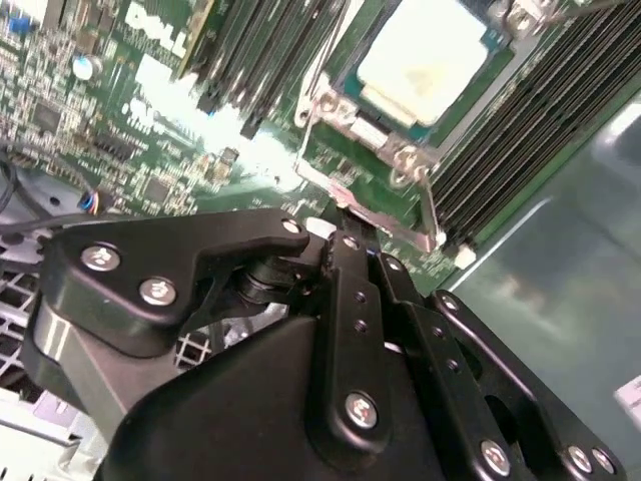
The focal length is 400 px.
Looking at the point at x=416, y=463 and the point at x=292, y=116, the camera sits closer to the point at x=416, y=463.
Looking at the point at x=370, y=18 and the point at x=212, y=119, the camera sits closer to the point at x=370, y=18.
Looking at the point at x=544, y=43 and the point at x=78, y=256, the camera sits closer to the point at x=78, y=256.
